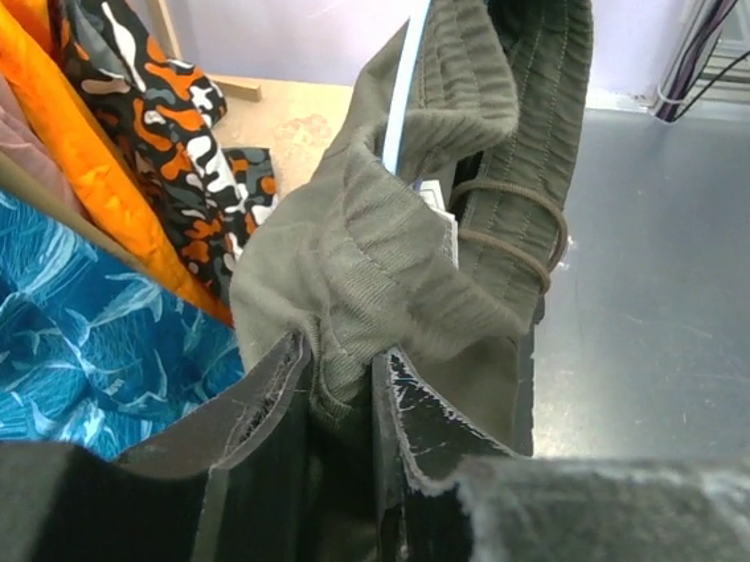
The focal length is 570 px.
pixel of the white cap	White cap not found.
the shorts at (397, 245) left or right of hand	Right.
